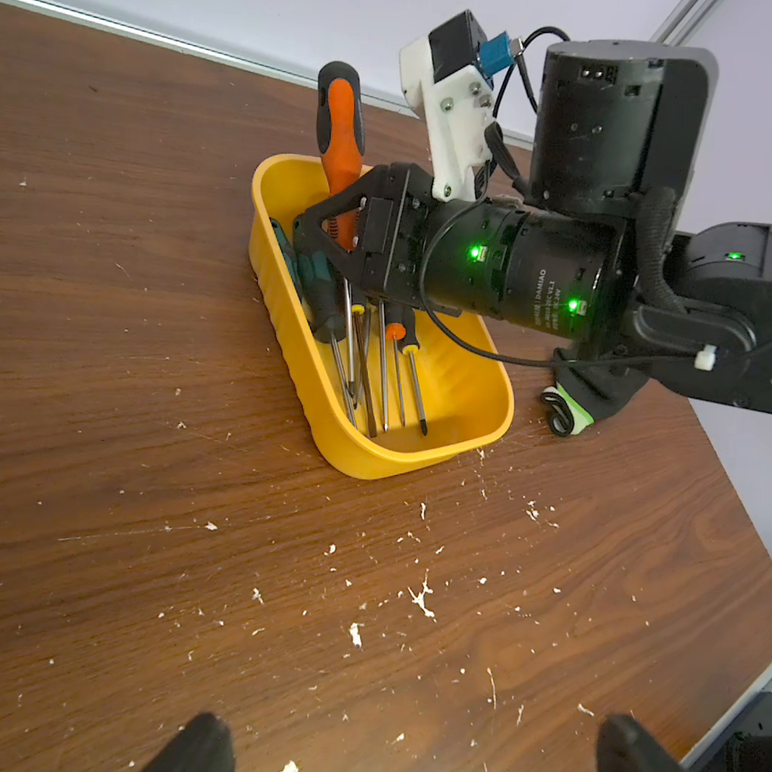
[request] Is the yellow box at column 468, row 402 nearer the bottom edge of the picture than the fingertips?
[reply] No.
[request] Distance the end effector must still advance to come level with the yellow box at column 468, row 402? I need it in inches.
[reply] About 13.3 in.
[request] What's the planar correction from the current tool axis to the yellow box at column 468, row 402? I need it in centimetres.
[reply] Right: 5.3 cm, down: 8.1 cm.
